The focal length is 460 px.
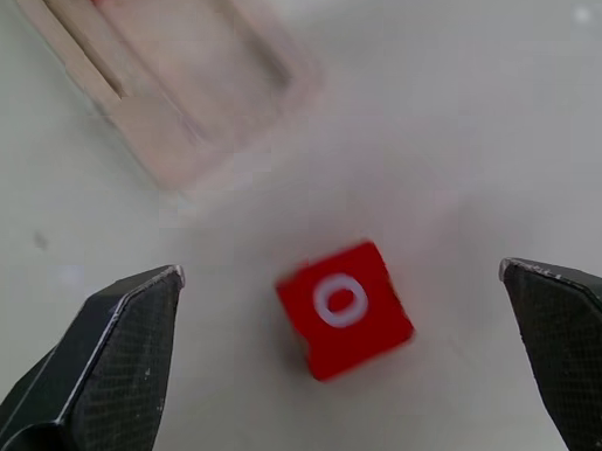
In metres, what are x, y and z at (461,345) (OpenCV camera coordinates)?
(0.041, 0.031, 0.116)

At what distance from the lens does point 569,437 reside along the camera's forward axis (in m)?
0.077

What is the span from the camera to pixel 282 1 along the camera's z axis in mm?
145

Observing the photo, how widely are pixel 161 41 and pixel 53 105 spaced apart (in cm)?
3.7

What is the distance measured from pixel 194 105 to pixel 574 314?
10.8 cm

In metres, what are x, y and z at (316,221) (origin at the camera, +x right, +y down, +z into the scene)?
(0.004, -0.001, 0.129)

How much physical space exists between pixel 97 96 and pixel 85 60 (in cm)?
1.1

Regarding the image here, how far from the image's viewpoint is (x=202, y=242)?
12.8cm

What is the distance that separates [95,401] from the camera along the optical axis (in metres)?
0.061

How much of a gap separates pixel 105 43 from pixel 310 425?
0.121 m

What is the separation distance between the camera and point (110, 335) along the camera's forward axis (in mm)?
66

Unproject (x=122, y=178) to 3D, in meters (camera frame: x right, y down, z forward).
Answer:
(-0.051, -0.013, 0.132)

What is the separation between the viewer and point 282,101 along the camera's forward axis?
0.451 ft

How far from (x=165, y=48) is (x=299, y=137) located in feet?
0.156

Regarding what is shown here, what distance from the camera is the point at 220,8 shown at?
142mm

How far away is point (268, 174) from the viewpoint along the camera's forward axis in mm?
133

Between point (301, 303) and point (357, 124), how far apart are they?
56 mm

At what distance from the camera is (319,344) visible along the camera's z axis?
11.4 centimetres
